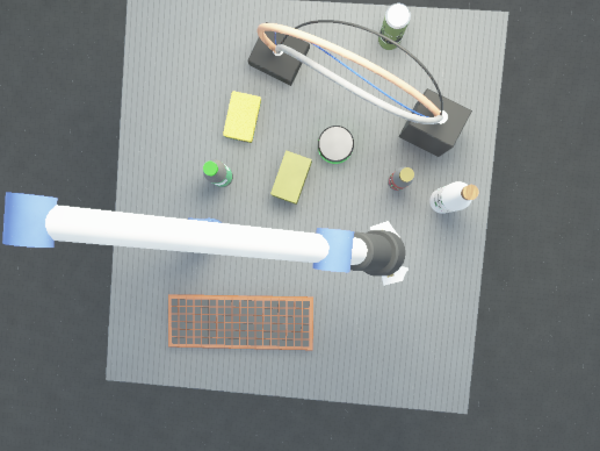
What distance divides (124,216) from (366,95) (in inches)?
21.29

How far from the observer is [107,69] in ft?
7.168

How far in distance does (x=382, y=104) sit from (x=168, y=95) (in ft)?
1.854

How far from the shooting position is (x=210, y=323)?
127.1 centimetres

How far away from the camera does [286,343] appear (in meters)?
1.267

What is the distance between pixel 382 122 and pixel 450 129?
19.3cm

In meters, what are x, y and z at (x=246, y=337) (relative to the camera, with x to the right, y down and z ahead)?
(-0.131, 0.274, 1.268)

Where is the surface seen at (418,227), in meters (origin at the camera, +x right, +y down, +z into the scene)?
(0.284, 0.006, 1.279)

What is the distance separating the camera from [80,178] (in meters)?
2.177

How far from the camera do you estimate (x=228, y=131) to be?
1.274 meters

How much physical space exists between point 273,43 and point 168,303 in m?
0.654

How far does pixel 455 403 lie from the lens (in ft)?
4.150

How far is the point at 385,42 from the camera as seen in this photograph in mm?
1249

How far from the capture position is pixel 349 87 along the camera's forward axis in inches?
40.05

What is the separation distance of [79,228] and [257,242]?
0.225 metres

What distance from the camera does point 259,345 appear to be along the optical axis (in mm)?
1269

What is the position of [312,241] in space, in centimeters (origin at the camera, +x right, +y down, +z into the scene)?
(1.8, 2.3, 75.0)
